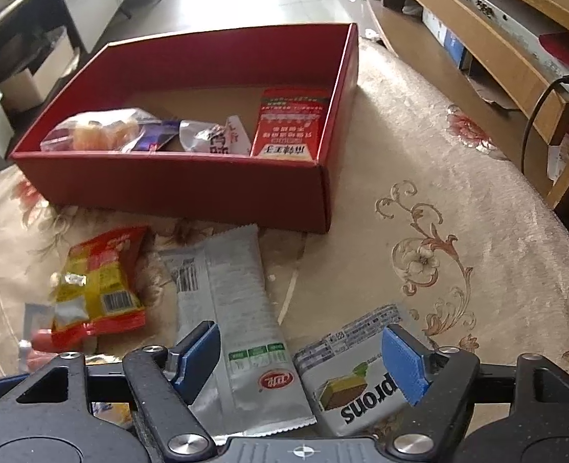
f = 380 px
Range to point (528, 48) (cm)? Tell me briefly. Answer: 33.6 cm, roughly.
Give the 3D distance separating the red box @ (181, 184) and the small grey pack @ (350, 378). Report lengths in cm. Tell me briefly. Answer: Around 16.1 cm.
what depth is the wooden TV cabinet @ (464, 15) at
Report lengths in cm. Answer in a sentence. Answer: The wooden TV cabinet @ (464, 15) sits about 40.0 cm away.
